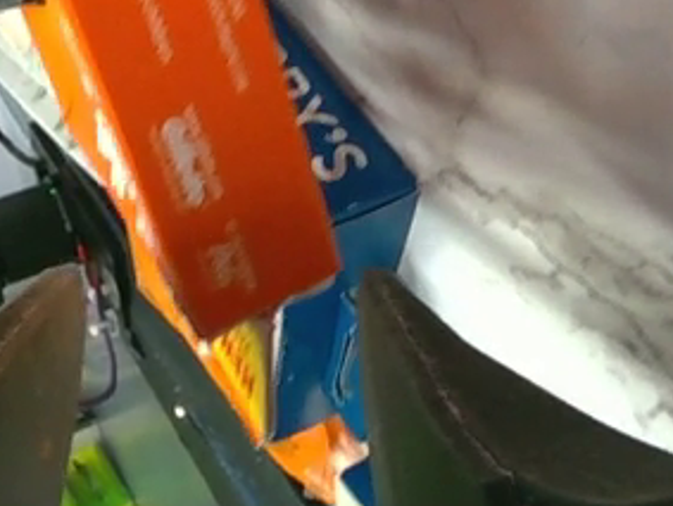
How far does the spot at pixel (664, 167) lie from the point of view of this shot?
Options: 8.0 cm | 4.3 cm | 2.3 cm | 15.2 cm

15.2 cm

I'd like the distance from the camera to the spot at pixel (1, 367).
Options: 15.0 cm | 9.9 cm

9.9 cm

How far off is the spot at pixel (222, 105) from whoever took this picture?
Options: 12.8 cm | 26.1 cm | 6.3 cm

12.8 cm

Check: the spot at pixel (636, 79) nearer than 30 cm to camera?
Options: No | Yes

Yes

I need to know if the spot at pixel (414, 98) is closer than 52 cm to the camera.
Options: No | Yes

Yes

The spot at pixel (210, 98) is how far from the camera?
Options: 27.1 cm | 12.7 cm

12.7 cm

how far the spot at pixel (664, 167) from the spot at pixel (414, 98)
Options: 7.0 cm | 60.1 cm | 14.3 cm | 29.3 cm

7.0 cm

